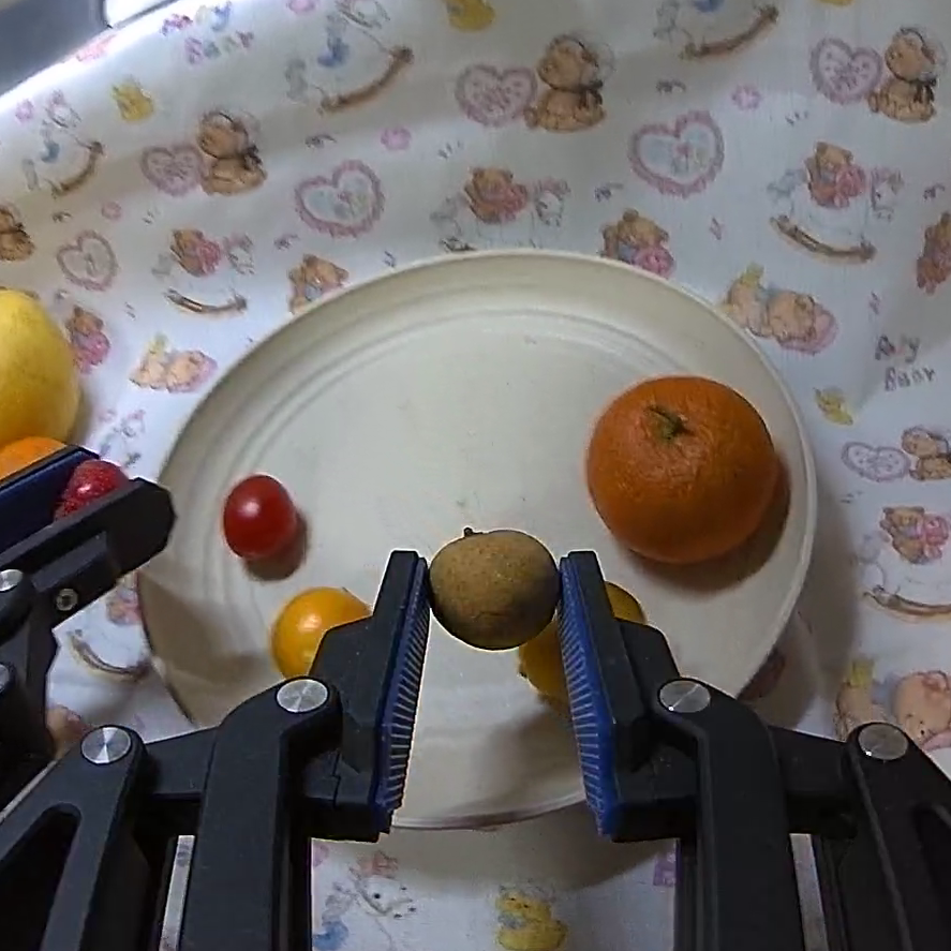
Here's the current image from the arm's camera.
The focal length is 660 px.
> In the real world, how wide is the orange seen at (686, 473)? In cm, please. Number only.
4.7
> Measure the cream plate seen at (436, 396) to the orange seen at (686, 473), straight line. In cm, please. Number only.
10.4
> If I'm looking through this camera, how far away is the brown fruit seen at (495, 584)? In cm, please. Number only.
11.2
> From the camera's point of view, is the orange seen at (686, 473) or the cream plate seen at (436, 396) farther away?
cream plate
